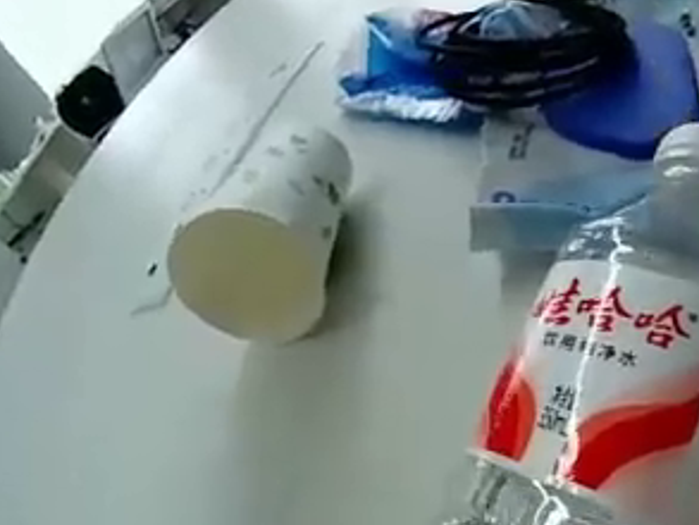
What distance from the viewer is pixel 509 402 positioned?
0.291 ft

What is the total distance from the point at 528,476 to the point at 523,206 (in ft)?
0.338

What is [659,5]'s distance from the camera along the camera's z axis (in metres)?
0.221

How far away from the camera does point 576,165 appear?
18.1 cm

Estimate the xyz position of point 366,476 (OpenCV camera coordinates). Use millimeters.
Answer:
(3, 71, 160)

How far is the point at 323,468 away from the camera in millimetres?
172

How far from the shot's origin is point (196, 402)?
0.236m

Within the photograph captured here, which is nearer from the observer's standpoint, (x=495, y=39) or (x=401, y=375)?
(x=401, y=375)

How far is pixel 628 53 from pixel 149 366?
1.008ft

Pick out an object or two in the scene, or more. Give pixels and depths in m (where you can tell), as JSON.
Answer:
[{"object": "clear printed packet", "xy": [545, 187]}, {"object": "paper cup", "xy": [261, 239], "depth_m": 0.180}, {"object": "clear water bottle", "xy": [604, 454]}]

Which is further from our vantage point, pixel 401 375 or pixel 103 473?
pixel 103 473

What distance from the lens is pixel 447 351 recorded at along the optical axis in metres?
0.171

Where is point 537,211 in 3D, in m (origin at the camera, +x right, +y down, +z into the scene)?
(0.060, -0.018, 0.157)

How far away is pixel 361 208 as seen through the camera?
249 millimetres

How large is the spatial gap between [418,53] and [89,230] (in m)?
0.433

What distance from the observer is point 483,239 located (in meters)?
0.166

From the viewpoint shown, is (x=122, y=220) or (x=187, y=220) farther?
(x=122, y=220)

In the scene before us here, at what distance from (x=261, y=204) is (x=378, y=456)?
9.6cm
